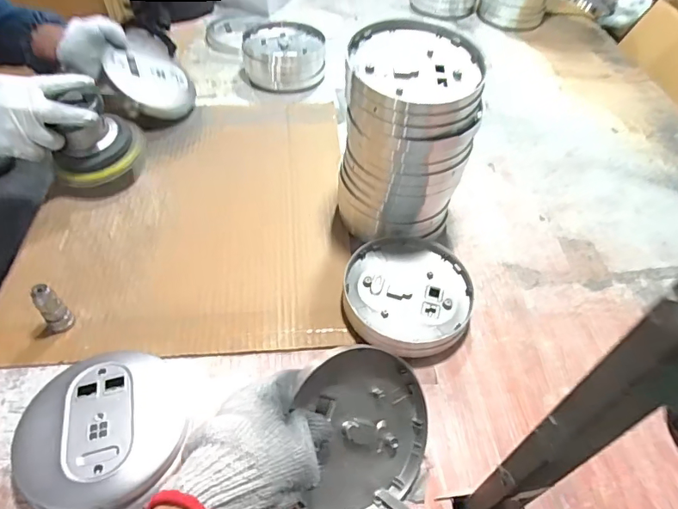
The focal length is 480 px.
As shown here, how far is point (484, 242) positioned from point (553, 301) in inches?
4.22

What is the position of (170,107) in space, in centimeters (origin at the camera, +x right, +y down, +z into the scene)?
(-24.7, -21.5, 70.1)

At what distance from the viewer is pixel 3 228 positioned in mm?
664

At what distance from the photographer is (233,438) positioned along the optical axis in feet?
1.03

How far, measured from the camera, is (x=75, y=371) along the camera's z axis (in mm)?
430

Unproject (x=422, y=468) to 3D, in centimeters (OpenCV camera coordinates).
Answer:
(7.3, 18.7, 41.8)

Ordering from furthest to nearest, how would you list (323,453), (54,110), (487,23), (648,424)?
1. (487,23)
2. (54,110)
3. (648,424)
4. (323,453)

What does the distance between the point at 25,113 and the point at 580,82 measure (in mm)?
845

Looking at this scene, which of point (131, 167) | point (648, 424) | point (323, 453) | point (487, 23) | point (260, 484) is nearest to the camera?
point (260, 484)

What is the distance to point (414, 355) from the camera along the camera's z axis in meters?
0.48

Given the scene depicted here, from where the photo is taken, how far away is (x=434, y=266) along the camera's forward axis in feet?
1.75

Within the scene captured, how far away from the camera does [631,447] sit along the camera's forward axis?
1.428 feet

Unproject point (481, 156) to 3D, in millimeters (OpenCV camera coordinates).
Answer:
(211, -146, 708)

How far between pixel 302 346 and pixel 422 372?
0.401 feet

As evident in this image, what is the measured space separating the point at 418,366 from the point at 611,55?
0.80 metres

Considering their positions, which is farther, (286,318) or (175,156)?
(175,156)

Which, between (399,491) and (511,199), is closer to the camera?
(399,491)

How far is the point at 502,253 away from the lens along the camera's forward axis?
1.920 feet

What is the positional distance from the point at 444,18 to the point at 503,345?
72.7cm

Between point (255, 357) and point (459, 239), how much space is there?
28.7 cm

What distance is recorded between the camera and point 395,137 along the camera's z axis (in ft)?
1.57

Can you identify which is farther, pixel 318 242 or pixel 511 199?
pixel 511 199

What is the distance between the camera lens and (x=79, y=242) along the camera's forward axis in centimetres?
54.9
